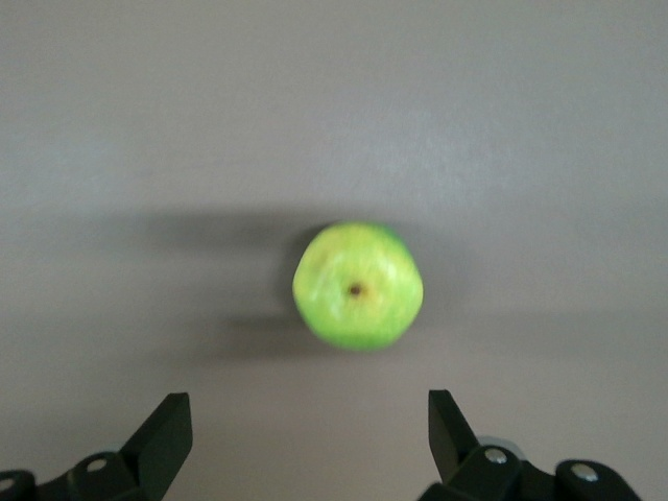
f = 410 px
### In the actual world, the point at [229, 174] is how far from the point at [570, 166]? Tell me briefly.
About 23.7 cm.

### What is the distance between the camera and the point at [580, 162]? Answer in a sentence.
That's 27.7 cm.

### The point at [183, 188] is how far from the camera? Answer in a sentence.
That's 28.6 cm.

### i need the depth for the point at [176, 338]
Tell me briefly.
Roughly 30.1 cm from the viewpoint.

